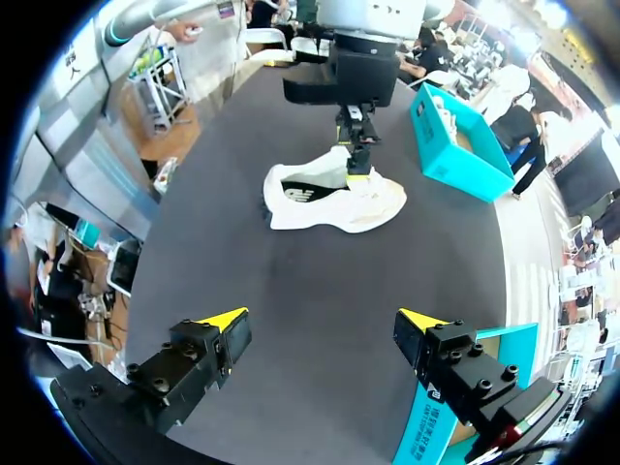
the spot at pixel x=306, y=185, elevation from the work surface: 4.7 centimetres.
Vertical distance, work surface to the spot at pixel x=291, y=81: 27.5 centimetres.
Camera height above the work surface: 36.9 centimetres.
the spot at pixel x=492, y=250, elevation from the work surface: 0.0 centimetres.
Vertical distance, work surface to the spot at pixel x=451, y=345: 30.5 centimetres.
